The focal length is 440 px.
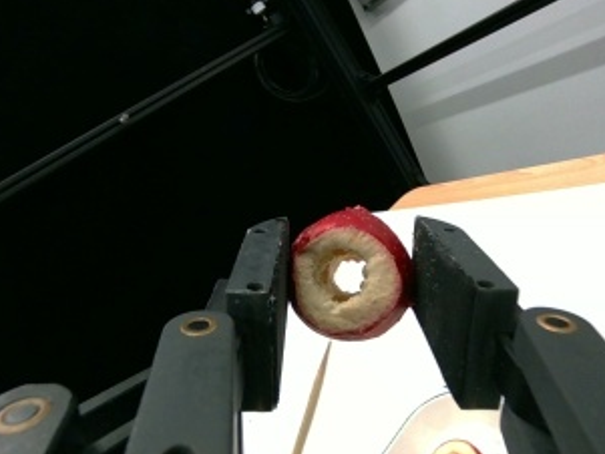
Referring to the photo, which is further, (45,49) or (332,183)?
(332,183)

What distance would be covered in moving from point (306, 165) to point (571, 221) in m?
1.167

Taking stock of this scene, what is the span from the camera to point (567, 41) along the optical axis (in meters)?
1.276

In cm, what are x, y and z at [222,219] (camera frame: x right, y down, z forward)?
(-24.3, -2.2, 133.7)

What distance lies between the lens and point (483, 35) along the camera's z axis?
3.661ft

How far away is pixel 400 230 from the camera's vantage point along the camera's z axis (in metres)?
0.530

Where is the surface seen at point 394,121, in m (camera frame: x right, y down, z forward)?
(0.334, -0.380, 1.563)

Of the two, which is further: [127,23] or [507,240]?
[127,23]

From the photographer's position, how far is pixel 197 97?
1.309m

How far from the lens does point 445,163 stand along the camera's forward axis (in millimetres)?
1776

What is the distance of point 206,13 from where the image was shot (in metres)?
1.323

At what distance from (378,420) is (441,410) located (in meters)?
0.055

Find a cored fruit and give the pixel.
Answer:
[350,276]

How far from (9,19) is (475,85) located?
141.2 centimetres

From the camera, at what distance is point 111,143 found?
1192mm

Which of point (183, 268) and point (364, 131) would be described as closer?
point (183, 268)

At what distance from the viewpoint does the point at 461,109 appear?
1619mm

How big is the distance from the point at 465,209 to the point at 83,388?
1.099 metres
